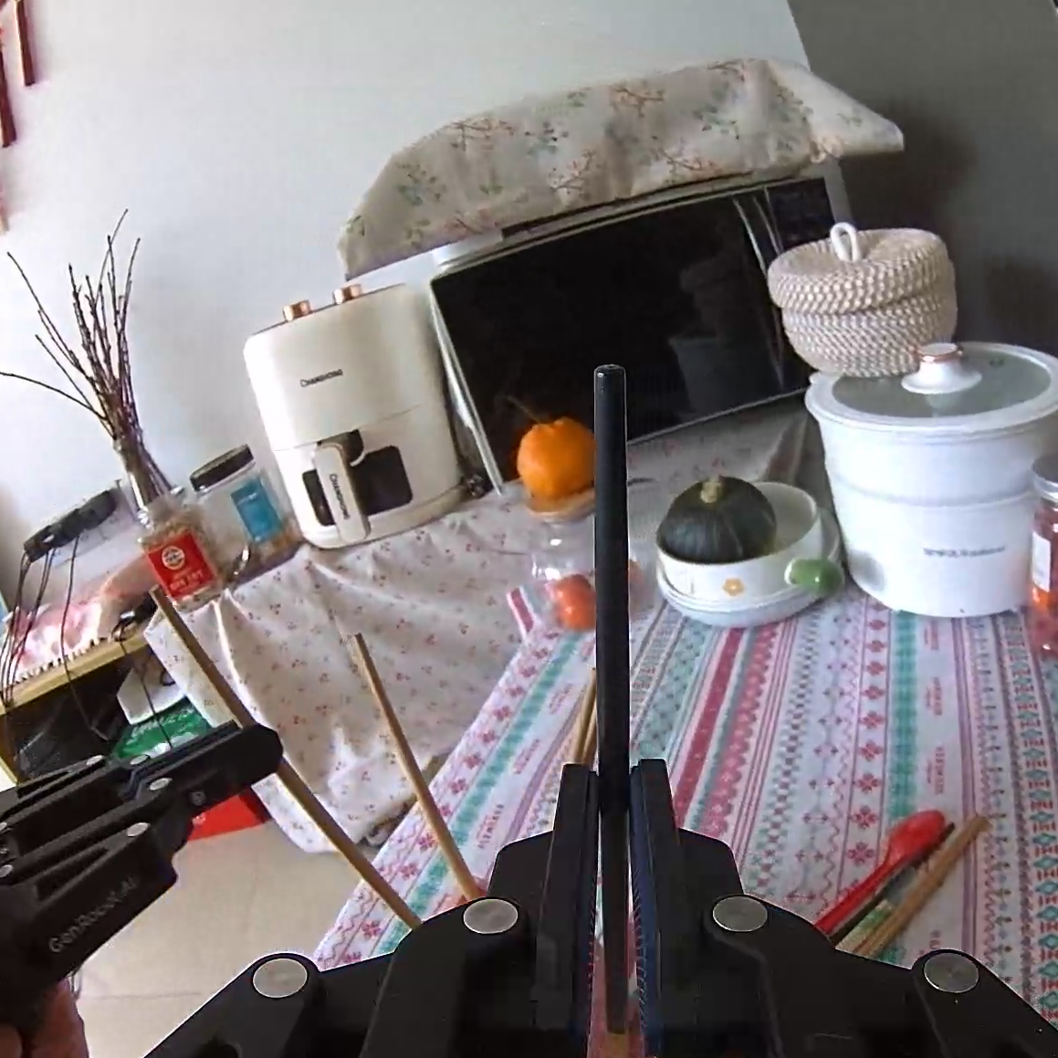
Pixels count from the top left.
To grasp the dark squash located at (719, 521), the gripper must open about 10.2 centimeters.
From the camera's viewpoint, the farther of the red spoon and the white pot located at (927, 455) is the white pot.
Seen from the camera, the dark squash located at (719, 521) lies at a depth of 57.9 centimeters.
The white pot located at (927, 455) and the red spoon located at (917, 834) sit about 26.1 centimeters from each other.
